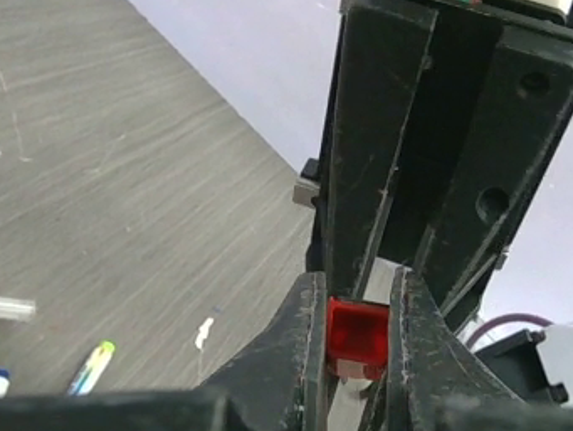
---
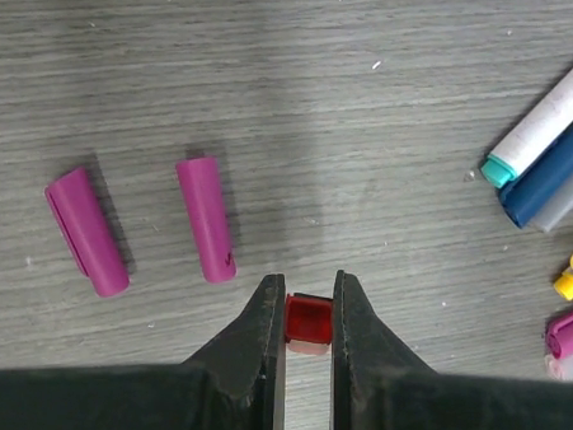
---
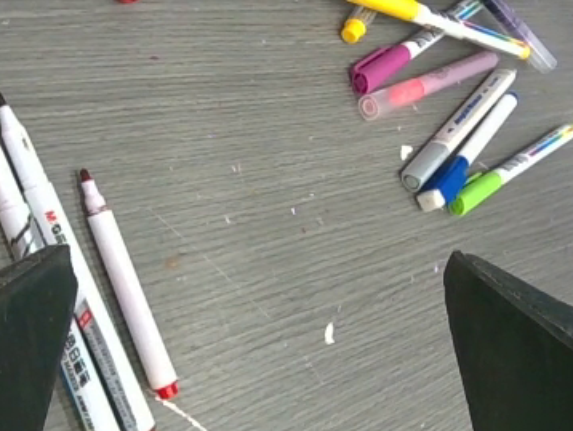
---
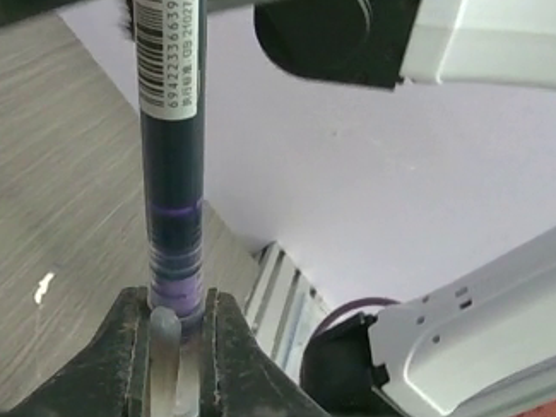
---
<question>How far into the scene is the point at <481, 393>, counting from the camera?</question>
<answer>roughly 0.415 meters</answer>
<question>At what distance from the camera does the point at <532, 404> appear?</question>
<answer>roughly 0.408 meters</answer>
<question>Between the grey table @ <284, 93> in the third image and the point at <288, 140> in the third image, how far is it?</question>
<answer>roughly 0.022 meters</answer>
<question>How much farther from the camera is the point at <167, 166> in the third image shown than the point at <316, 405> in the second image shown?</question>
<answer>0.045 meters</answer>
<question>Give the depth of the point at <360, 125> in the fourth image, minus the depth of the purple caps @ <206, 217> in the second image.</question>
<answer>0.551 meters</answer>
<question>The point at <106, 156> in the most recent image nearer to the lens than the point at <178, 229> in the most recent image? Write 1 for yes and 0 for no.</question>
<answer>0</answer>
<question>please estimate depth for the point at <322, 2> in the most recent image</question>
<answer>roughly 0.256 meters</answer>
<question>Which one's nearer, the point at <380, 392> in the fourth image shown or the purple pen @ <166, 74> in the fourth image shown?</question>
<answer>the purple pen @ <166, 74> in the fourth image shown</answer>
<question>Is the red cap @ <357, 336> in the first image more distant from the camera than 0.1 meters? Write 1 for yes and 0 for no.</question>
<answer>1</answer>
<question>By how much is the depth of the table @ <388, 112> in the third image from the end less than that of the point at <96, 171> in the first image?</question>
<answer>0.333 meters</answer>
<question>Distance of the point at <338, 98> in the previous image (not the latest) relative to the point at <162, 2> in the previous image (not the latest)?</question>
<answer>roughly 0.097 meters</answer>
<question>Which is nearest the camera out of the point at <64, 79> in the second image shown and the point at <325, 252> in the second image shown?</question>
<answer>the point at <64, 79> in the second image shown</answer>
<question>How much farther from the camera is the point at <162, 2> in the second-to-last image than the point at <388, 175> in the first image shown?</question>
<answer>0.079 meters</answer>
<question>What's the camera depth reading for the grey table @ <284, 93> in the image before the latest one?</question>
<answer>roughly 0.286 meters</answer>
